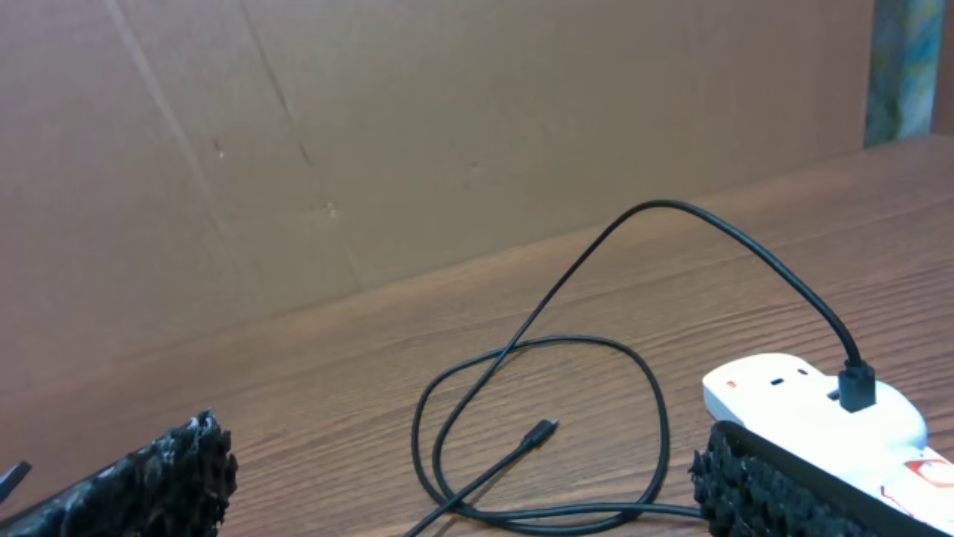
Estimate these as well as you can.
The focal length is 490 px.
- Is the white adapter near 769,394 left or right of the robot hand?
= right
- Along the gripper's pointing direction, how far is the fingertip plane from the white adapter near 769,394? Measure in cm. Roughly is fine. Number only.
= 16
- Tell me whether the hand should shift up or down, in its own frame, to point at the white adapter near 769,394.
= down
